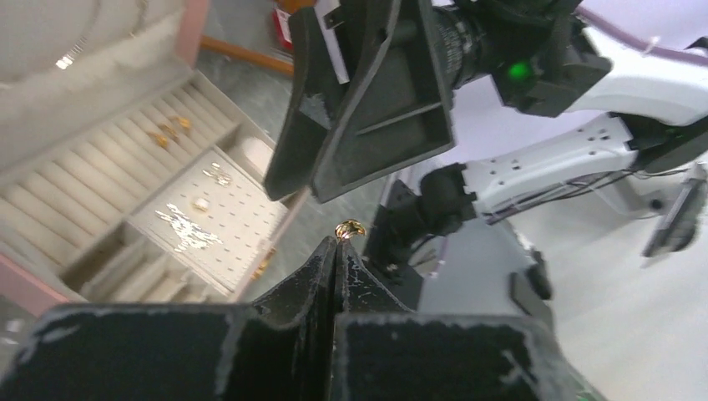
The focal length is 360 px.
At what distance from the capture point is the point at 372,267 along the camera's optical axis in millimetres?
526

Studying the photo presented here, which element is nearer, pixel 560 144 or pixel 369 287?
pixel 369 287

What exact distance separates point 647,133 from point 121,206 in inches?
21.14

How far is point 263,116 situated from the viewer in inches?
20.21

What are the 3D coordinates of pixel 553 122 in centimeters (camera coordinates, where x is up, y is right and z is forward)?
(15.7, 39.3, 70.0)

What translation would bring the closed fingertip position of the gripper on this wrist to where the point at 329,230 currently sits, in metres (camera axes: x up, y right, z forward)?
(-0.021, -0.027, 0.354)

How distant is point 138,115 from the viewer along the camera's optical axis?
0.313 metres

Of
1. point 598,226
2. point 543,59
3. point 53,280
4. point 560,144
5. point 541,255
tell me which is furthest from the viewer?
point 598,226

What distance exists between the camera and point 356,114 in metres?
0.171

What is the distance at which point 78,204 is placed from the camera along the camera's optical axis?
254mm

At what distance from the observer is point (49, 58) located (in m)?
0.223

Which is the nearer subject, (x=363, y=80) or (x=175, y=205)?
(x=363, y=80)

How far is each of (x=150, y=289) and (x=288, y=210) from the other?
0.465 ft

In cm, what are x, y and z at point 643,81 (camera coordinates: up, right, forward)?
(10.6, 25.5, 31.2)

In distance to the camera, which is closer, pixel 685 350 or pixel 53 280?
pixel 53 280

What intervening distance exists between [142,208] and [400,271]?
14.75 inches

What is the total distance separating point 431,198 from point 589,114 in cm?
40.3

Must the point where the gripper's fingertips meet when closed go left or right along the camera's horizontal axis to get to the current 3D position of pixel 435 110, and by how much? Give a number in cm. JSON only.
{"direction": "right", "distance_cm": 4.9}

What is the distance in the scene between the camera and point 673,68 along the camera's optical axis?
31.8cm

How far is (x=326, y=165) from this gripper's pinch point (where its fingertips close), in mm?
38

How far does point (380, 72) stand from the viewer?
176 millimetres

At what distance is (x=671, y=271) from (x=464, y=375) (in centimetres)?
147.4

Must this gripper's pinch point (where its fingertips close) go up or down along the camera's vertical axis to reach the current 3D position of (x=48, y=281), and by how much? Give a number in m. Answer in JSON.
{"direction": "down", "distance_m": 0.029}

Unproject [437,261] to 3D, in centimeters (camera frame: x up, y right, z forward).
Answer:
(-10.3, 14.7, 62.9)

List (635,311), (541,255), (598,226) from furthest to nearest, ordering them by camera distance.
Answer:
(635,311), (598,226), (541,255)

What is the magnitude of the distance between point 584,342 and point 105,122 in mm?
1722

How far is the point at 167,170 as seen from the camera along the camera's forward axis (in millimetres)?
310
